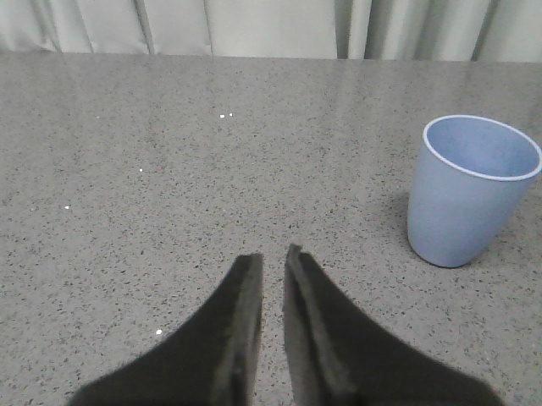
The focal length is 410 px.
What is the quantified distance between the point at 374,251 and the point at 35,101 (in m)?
0.450

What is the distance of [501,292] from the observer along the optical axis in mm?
323

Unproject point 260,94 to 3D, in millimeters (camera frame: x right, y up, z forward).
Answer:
(-15, 121, 556)

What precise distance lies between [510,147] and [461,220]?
7.0 centimetres

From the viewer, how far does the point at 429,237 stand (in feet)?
1.056

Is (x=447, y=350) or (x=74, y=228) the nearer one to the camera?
(x=447, y=350)

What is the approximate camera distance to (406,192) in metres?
0.411

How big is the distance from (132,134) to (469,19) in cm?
51.5

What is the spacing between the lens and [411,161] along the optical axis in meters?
0.451

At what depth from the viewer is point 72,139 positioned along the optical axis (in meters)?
0.465

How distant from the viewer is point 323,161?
1.462 feet

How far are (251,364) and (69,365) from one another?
0.764ft

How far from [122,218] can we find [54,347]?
122 millimetres

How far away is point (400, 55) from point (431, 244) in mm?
436

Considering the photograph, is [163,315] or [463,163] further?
[463,163]

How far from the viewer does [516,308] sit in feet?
1.024

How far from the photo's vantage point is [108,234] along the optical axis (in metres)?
0.358

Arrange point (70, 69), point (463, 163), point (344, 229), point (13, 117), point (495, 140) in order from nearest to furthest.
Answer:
1. point (495, 140)
2. point (463, 163)
3. point (344, 229)
4. point (13, 117)
5. point (70, 69)

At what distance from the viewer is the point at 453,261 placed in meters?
0.331

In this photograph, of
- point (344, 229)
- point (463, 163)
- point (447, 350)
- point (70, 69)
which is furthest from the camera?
point (70, 69)

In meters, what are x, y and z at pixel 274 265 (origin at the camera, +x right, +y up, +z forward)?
(0.002, -0.066, 0.337)

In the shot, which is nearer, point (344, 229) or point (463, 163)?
point (463, 163)

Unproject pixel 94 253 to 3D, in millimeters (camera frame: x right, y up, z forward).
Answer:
(-145, -57, 342)
